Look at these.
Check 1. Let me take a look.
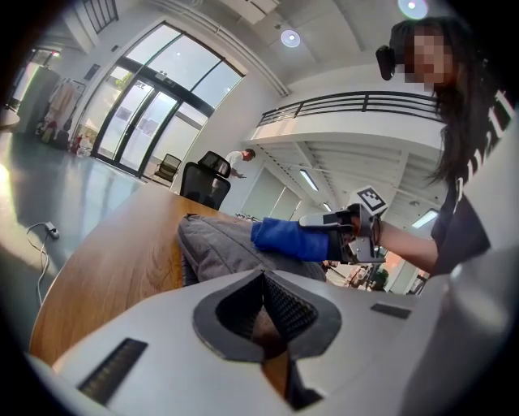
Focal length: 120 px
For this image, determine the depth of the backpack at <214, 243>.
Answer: 0.21m
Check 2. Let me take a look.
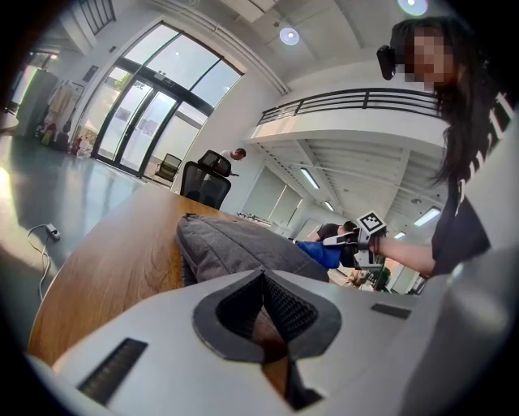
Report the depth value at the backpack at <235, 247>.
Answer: 0.20m
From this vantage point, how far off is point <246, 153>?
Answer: 3.79m
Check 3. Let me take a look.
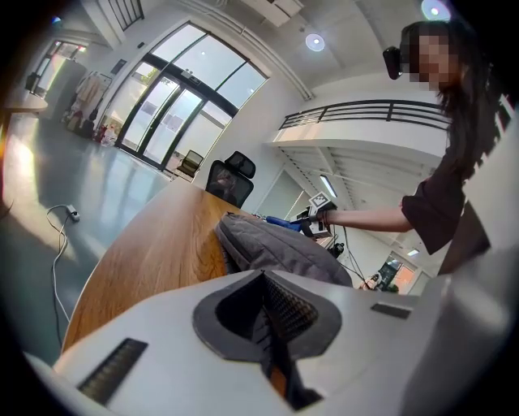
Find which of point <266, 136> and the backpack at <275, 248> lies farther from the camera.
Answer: point <266, 136>
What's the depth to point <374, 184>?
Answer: 2.20m
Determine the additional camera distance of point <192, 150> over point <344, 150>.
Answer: 0.88m
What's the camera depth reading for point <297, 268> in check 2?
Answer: 0.19m
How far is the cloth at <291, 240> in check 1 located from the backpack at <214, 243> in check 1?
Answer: 0.15m
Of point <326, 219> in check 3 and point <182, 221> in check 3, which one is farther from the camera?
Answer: point <326, 219> in check 3
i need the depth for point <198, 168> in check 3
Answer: 3.16m
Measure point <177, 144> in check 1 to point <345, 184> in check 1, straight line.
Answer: 4.96m
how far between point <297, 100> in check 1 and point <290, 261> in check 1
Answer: 4.16m
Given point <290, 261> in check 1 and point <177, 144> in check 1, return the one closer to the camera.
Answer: point <290, 261> in check 1
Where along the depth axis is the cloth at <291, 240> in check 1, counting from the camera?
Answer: 0.23m
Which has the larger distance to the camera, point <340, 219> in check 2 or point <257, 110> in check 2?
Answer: point <340, 219> in check 2
